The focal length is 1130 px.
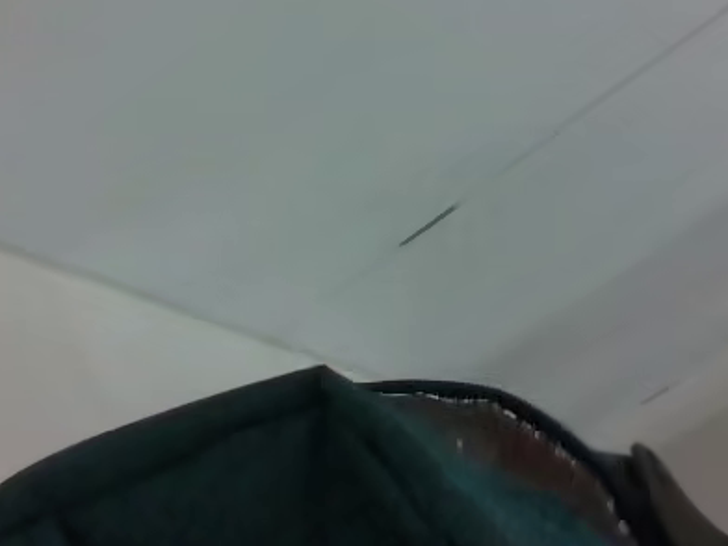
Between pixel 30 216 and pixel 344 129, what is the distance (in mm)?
160

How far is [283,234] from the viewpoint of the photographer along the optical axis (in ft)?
2.063

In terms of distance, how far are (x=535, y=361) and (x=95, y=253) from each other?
569 millimetres

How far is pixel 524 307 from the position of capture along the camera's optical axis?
910 mm

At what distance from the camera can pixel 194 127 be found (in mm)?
508

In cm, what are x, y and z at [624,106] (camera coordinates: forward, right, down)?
(69.0, 15.7, -10.1)

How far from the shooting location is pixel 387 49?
525mm

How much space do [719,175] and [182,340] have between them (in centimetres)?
45.1

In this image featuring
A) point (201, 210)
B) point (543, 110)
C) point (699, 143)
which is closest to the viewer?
point (201, 210)

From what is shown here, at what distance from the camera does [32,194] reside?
19.51 inches

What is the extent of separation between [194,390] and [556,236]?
0.324 meters

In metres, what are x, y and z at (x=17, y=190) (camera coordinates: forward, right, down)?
(0.489, -0.151, -0.036)

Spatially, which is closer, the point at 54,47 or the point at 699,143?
the point at 54,47

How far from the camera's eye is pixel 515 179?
706 millimetres

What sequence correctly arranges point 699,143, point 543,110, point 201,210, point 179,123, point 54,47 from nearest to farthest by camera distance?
point 54,47, point 179,123, point 201,210, point 543,110, point 699,143

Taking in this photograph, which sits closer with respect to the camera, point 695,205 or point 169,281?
point 169,281

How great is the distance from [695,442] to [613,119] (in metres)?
1.061

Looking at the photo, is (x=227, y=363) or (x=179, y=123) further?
(x=227, y=363)

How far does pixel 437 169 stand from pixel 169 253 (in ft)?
0.531

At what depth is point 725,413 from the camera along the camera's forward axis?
1.647m

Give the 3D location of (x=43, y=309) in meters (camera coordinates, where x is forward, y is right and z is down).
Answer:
(0.520, -0.148, 0.017)

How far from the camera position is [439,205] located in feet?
2.252

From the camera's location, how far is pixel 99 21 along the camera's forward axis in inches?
16.72
